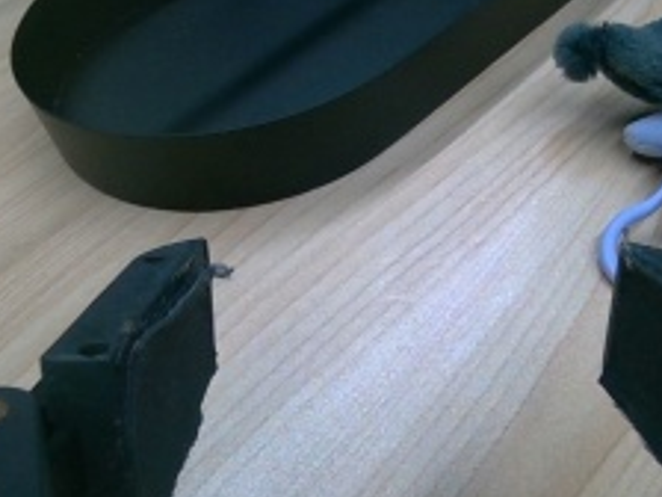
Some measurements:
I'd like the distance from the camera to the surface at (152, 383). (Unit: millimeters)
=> 76mm
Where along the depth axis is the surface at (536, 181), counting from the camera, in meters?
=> 0.194m
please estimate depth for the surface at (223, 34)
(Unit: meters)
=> 0.265m
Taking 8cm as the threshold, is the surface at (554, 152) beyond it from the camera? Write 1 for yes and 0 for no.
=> 1
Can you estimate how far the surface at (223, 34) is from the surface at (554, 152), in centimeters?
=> 14.4cm
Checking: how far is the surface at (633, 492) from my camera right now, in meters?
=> 0.133m
